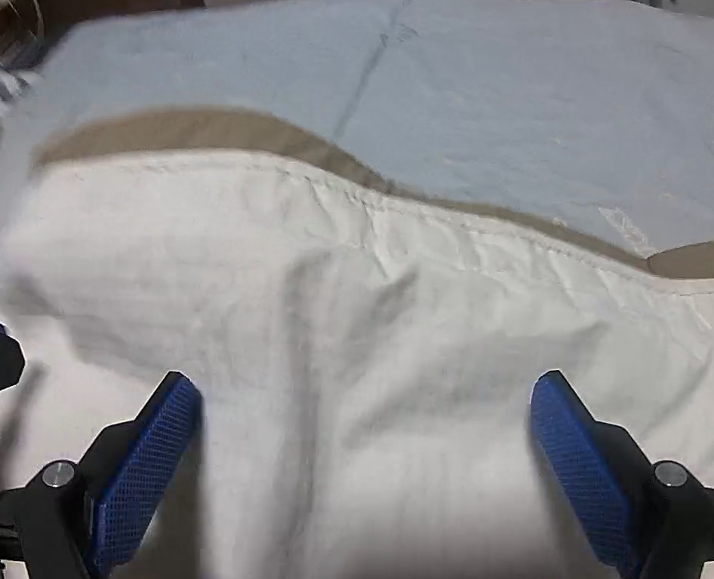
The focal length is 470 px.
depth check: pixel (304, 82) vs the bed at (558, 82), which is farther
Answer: pixel (304, 82)
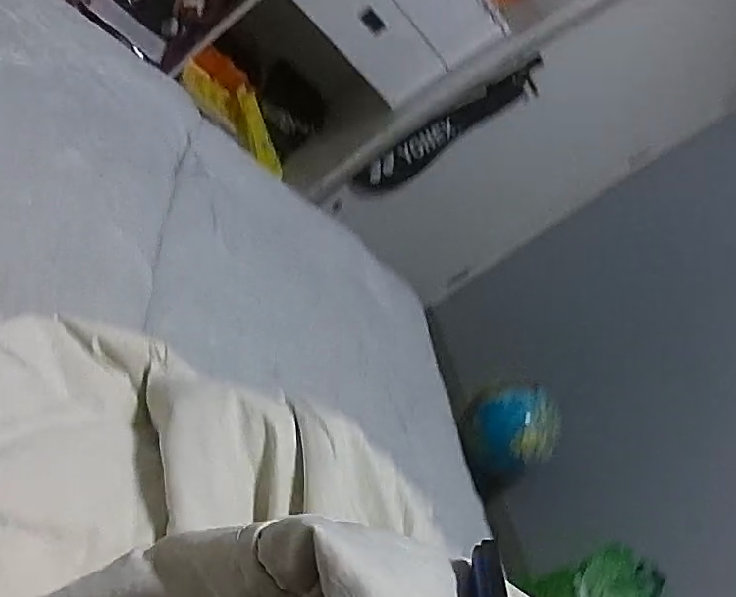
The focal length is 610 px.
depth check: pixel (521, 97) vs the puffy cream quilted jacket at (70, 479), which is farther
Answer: pixel (521, 97)
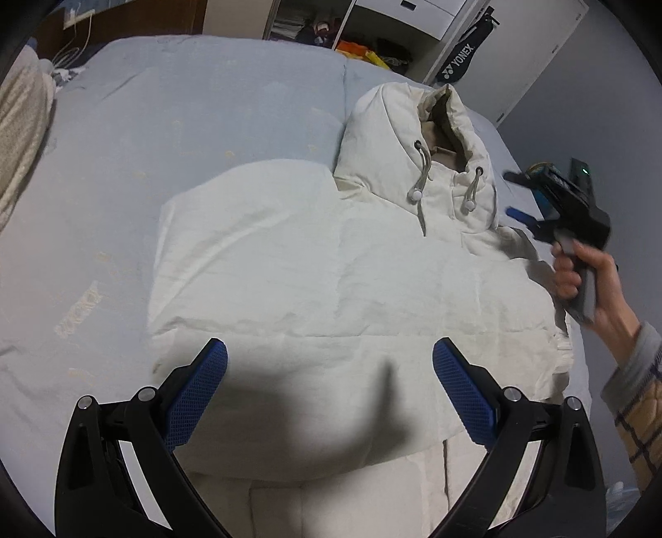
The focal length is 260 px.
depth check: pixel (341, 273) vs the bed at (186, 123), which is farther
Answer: the bed at (186, 123)
